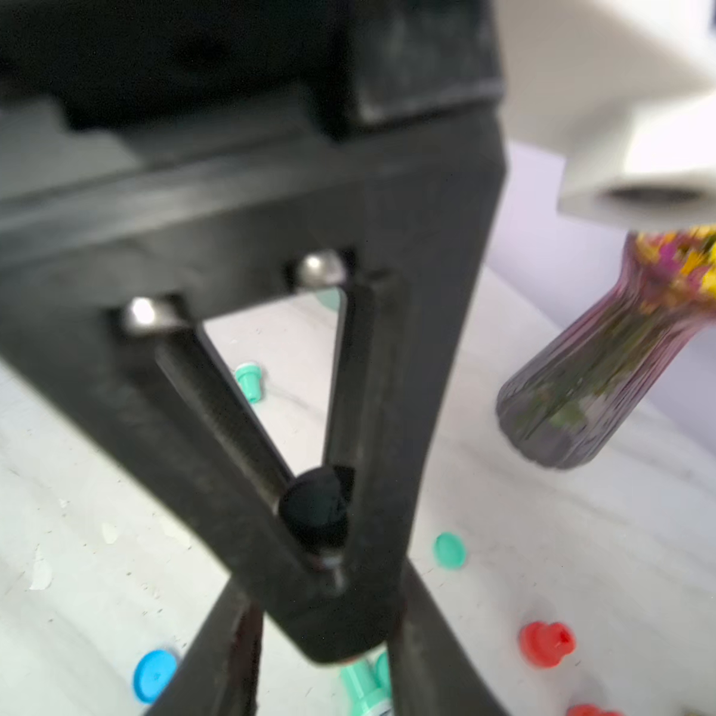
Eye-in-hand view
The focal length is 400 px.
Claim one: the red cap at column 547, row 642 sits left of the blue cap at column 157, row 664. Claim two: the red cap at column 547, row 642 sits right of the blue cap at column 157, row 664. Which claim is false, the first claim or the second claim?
the first claim

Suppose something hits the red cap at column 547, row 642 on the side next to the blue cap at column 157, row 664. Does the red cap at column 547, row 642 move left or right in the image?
right

